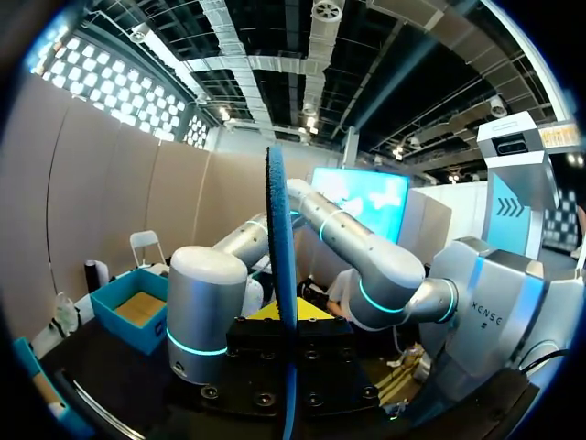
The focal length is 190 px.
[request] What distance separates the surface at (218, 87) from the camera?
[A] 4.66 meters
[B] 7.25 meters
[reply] A
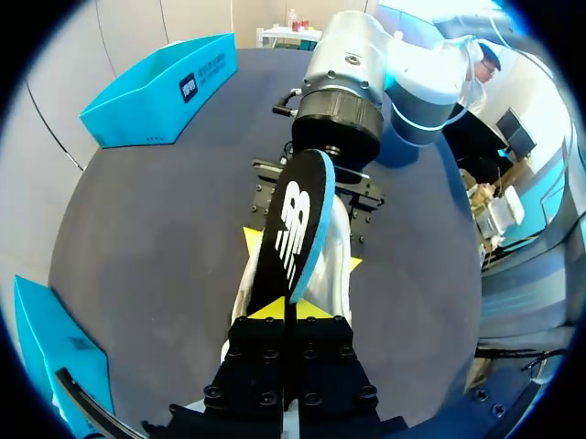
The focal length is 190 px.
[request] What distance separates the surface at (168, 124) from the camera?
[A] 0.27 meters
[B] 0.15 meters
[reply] A
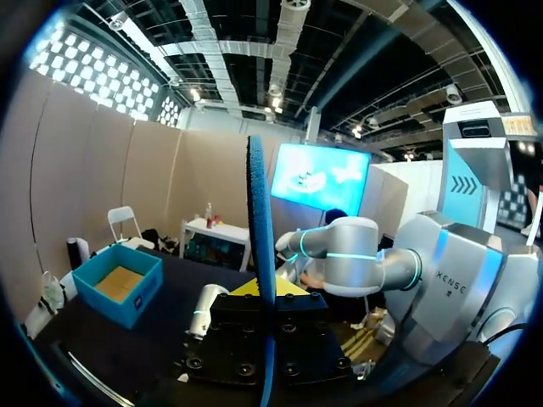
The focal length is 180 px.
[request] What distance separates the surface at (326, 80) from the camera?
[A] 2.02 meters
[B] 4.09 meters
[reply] B
